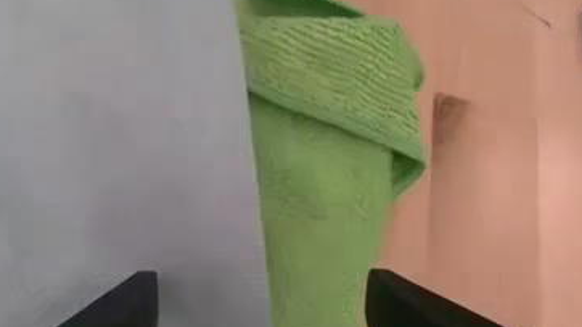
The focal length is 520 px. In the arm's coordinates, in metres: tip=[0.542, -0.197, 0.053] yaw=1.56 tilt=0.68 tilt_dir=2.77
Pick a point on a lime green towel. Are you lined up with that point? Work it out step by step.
Lime green towel: at (333, 65)
Where the gripper would land, going straight down: (249, 302)
Gap right in the picture ≈ 0.025 m
Gap up in the picture ≈ 0.063 m
Picture right, in the arm's axes = (cos(yaw), sin(yaw)) = (cos(1.56), sin(1.56)) = (0.011, 1.000)
Picture up, in the arm's axes = (-sin(yaw), cos(yaw)) = (-1.000, 0.011)
Move = gap right × picture right + gap up × picture up = 0.025 × (0.011, 1.000) + 0.063 × (-1.000, 0.011) = (-0.063, 0.026) m
Target = tip + move = (0.542, -0.197) + (-0.063, 0.026) = (0.479, -0.171) m
Length of the move = √((-0.063)² + 0.026²) = 0.068 m
Lined up (within 0.02 m)? 0.068 ≥ 0.02, so no
